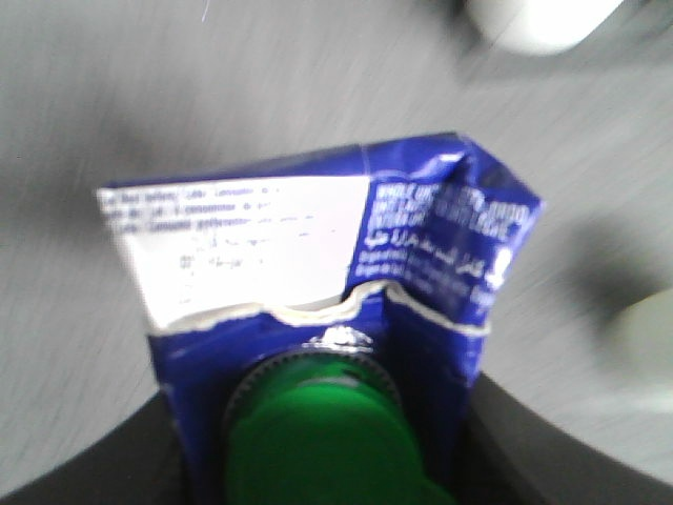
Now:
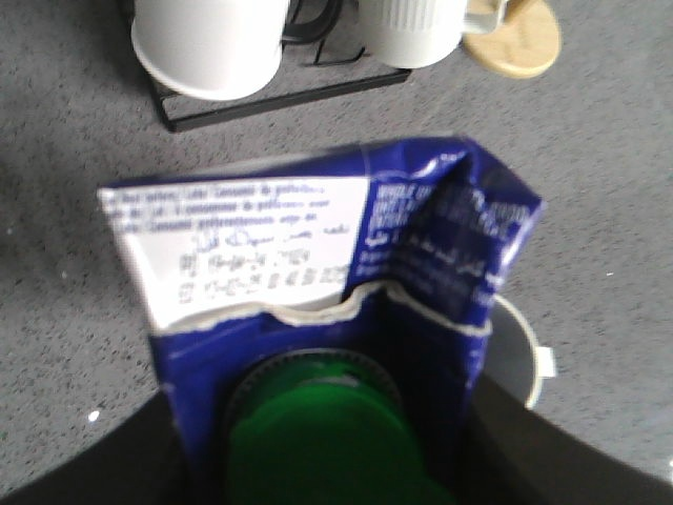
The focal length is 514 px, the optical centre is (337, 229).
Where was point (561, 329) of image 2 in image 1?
out of view
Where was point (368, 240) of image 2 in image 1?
moved
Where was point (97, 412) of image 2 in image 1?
hidden
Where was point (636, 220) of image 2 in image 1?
out of view
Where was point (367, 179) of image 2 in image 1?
moved
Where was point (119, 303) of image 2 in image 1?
hidden
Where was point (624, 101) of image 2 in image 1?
out of view
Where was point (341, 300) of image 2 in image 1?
moved
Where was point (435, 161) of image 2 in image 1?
moved
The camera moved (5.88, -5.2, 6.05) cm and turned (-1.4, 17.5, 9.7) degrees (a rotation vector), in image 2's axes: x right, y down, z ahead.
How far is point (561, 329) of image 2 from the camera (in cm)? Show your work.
Same point in image 1: out of view, so can't triangulate
Depth by eye ~ 44.8 cm
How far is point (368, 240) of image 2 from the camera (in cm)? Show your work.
Same point in image 1: it moved, so can't triangulate
Depth by eye ~ 7.9 cm
